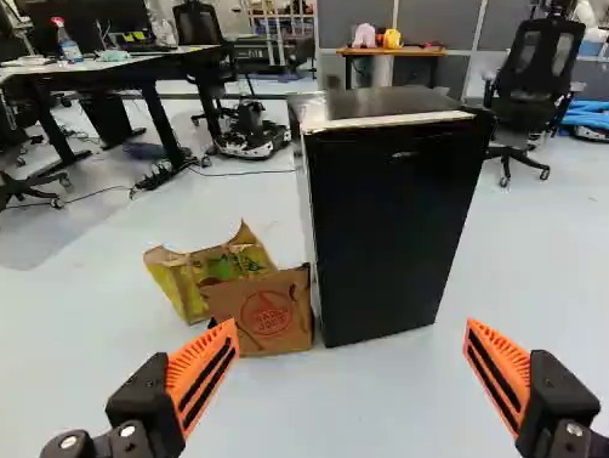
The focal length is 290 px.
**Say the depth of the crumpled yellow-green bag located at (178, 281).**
1.2 m

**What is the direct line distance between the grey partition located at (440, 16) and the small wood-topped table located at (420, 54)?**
0.6 m

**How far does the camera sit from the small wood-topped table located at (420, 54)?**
2.6 m

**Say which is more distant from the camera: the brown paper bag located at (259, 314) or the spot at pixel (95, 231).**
the spot at pixel (95, 231)

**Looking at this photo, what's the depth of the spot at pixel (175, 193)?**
2.2 m

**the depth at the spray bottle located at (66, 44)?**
2.2 m

